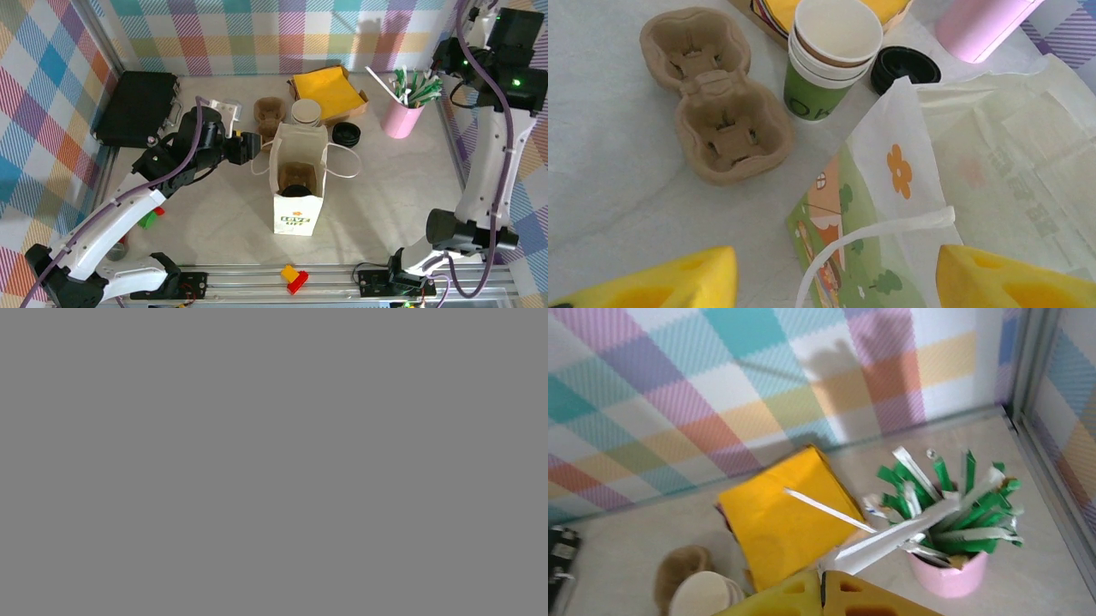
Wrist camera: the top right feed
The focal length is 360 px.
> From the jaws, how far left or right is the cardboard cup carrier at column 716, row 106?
Left by 12.3 cm.
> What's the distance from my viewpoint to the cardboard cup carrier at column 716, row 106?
37.4 cm.
